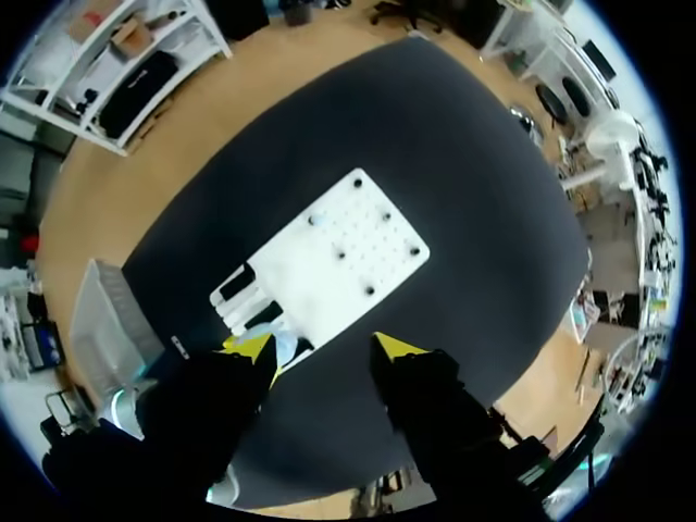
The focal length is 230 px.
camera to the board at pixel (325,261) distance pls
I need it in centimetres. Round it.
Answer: 31 centimetres
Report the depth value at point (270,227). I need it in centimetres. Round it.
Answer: 32 centimetres
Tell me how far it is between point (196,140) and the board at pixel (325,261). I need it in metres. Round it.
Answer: 1.43 metres
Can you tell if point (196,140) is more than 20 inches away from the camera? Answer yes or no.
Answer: yes
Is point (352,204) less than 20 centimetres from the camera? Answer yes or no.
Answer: no
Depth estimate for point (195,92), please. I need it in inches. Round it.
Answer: 47 inches
